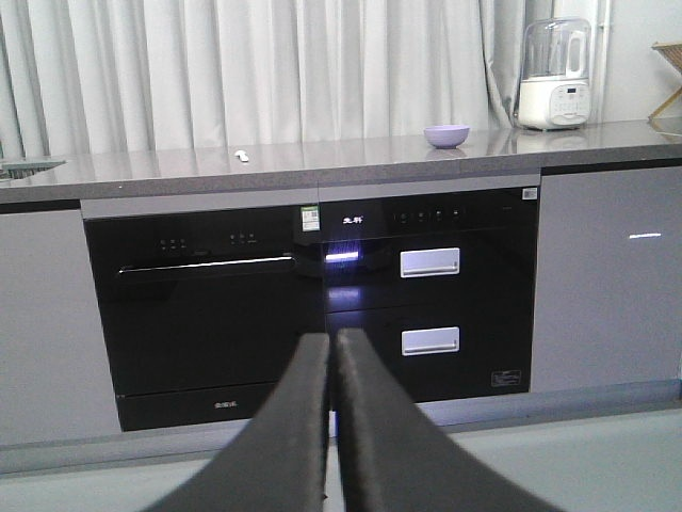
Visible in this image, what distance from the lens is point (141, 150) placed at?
1906 millimetres

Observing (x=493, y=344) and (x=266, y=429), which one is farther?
(x=493, y=344)

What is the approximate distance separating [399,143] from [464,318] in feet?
1.955

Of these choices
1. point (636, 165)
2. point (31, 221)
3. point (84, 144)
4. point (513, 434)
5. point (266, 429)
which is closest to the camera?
point (266, 429)

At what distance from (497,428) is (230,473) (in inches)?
67.45

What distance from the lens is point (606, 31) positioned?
190.8 centimetres

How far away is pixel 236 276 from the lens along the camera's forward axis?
1.394 meters

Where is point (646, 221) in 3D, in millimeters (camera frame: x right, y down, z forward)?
(863, -34, 1452)

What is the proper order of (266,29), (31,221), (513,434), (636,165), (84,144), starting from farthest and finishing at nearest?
(84,144), (266,29), (513,434), (636,165), (31,221)

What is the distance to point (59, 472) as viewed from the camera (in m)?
1.526

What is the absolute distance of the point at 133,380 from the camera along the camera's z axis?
1448 millimetres

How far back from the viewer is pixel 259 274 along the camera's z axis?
139.9 cm

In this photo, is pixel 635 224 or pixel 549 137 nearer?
pixel 635 224

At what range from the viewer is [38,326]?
1.376 m

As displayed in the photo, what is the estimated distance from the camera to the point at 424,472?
2.64 inches

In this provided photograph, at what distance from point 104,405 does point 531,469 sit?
1.169 m

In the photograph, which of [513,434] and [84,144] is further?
[84,144]

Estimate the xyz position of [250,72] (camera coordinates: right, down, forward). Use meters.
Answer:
(-0.278, -0.574, 1.880)

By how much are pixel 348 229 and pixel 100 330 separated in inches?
27.69

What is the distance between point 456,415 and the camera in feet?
5.218

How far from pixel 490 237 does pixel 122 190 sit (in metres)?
0.962

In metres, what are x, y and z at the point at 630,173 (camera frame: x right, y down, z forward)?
(0.795, -0.159, 1.407)

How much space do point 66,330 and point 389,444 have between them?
1.500 meters
